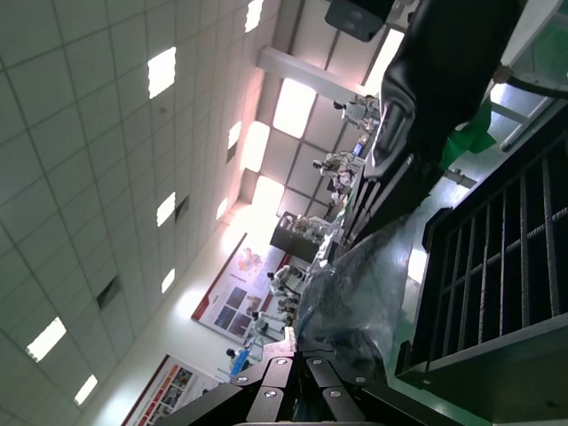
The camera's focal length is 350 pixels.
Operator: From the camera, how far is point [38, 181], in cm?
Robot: Approximately 345.6 centimeters.
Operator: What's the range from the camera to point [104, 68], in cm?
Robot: Approximately 361.3 centimeters.
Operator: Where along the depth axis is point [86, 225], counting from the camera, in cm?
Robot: Approximately 445.9 centimeters.
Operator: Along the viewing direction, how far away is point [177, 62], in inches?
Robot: Approximately 187.2 inches.
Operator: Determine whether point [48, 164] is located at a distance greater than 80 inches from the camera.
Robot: Yes.
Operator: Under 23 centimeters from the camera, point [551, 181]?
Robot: No.
